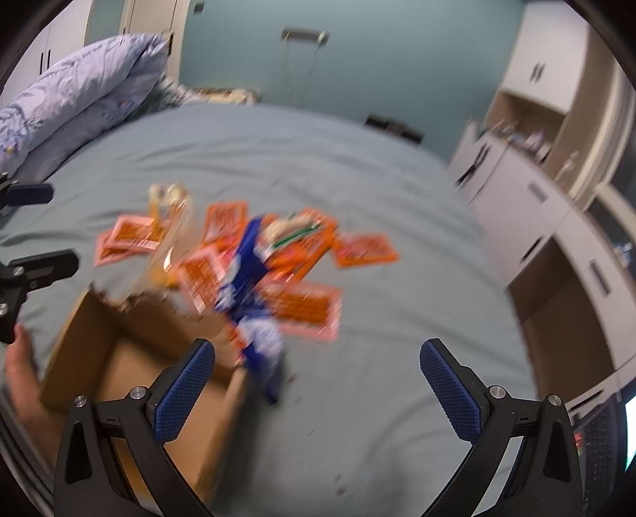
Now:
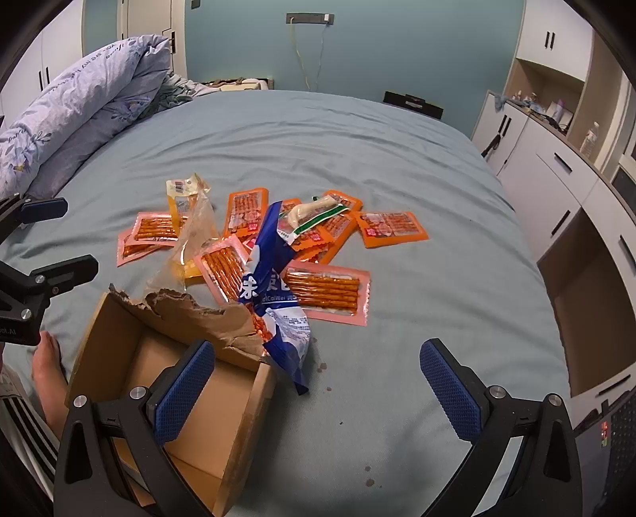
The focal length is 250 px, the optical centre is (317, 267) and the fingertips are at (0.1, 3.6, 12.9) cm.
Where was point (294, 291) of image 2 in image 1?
[266, 305]
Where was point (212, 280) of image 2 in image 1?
[189, 288]
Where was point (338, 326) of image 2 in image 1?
[307, 341]
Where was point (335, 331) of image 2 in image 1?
[304, 346]
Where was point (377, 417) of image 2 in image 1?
[347, 428]
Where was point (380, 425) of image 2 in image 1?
[350, 436]
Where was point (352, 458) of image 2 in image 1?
[323, 467]
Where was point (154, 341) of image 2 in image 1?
[128, 345]
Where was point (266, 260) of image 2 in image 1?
[244, 271]
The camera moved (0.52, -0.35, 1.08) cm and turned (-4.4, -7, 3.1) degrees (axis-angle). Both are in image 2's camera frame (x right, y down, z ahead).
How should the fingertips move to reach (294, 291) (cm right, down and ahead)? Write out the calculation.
Same point in image 1: (266, 305)
Lens distortion: small
With the camera's turn undone = (266, 305) rotated by (4.4, 7, -3.1) degrees = (299, 287)
Parallax in x = 299 - 294 = 5 px, too small to triangulate
Depth ~ 27.9 cm
Right of the camera = (x - centre x) * depth / focal length = (294 - 317) * 27.9 / 250 = -2.6 cm
Down from the camera = (y - centre y) * depth / focal length = (291 - 267) * 27.9 / 250 = 2.7 cm
From the fingertips = (right, down, depth) - fingertips = (-2.6, 2.7, 27.9) - (0.1, 3.6, 12.9) = (-2.7, -0.9, 15.0) cm
Would closing now pinch that exact spot? no
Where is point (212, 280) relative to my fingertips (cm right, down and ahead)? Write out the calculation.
Same point in image 1: (189, 288)
Lens distortion: too large to triangulate
Depth ~ 28.4 cm
Right of the camera ~ -12.8 cm
Down from the camera ~ 1.5 cm
From the fingertips = (right, down, depth) - fingertips = (-12.8, 1.5, 28.4) - (0.1, 3.6, 12.9) = (-12.9, -2.1, 15.5) cm
Would closing now pinch that exact spot? no
